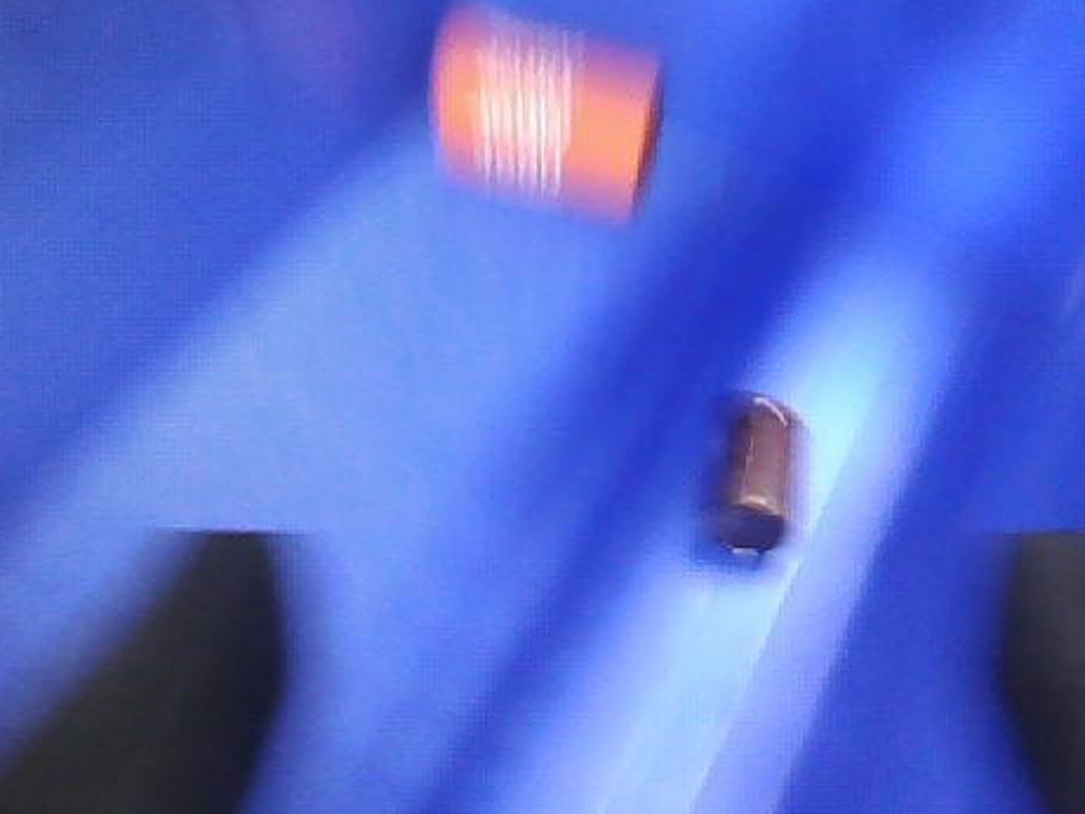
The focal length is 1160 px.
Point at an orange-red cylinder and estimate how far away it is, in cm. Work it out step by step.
Location: (547, 111)
Edges: (431, 86), (655, 142)
Size in the image = sqrt((655 - 431)^2 + (142 - 86)^2) = 231 px
Real size ≈ 8.9 cm
Depth = focal length * real size / size in the image = 1160 * 8.9 / 231 = 44.7 cm
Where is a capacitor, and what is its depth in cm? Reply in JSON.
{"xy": [751, 471], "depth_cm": 38.0}
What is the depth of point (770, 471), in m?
0.380
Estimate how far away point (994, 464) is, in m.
0.404
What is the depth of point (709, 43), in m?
0.448
